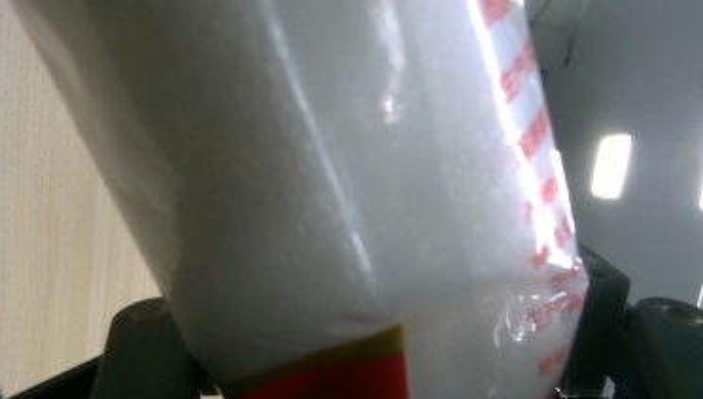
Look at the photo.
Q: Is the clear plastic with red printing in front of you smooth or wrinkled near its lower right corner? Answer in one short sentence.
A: The plastic is wrinkled near its lower right corner.
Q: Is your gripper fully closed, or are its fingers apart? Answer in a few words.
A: Open, with its fingers apart.
Q: Pick the farther one: the bag at pixel (344, 186) or the spot at pixel (698, 146).
A: The spot at pixel (698, 146)
Q: Does the spot at pixel (516, 152) appear closer to the camera than the spot at pixel (42, 214) in this picture? (Y/N)
A: Y
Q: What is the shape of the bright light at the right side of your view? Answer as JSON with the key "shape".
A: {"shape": "rounded rectangle"}
Q: Estimate depth: the spot at pixel (273, 367). Answer in mm.
A: 62 millimetres
